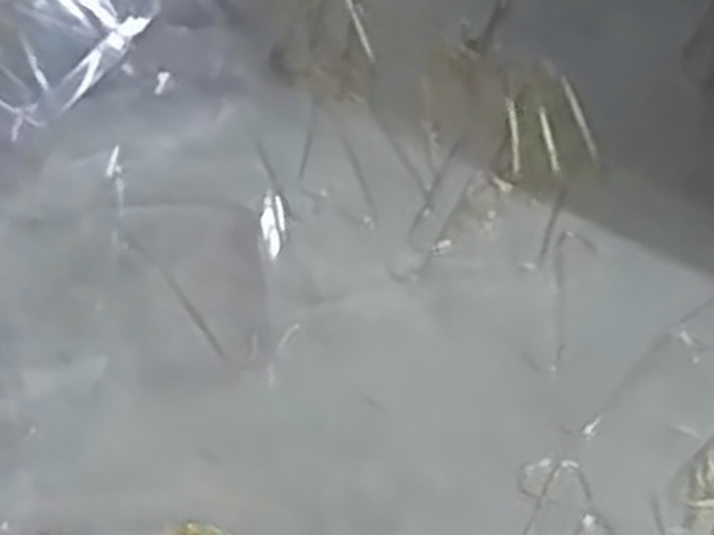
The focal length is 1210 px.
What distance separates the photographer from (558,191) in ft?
1.61

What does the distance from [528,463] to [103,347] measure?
14.8 cm

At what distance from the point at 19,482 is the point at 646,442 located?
0.21 meters

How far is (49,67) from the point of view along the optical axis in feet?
1.54

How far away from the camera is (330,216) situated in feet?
1.52

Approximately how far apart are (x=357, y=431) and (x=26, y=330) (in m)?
0.12

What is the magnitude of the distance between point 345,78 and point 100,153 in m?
0.11

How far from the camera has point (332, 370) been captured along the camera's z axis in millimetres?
424

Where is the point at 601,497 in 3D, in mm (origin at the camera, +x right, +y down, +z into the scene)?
(78, 77, 423)

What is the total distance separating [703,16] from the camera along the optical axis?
0.56m

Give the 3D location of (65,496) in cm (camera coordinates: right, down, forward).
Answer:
(-9.3, 7.4, 37.8)

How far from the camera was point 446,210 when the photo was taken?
0.48m

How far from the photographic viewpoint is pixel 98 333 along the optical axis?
0.41m

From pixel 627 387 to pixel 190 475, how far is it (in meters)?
0.16

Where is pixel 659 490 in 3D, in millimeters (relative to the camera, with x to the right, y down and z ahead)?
(97, 75, 430)

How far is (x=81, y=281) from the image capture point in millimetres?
421

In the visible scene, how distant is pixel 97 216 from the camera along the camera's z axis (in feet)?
1.44
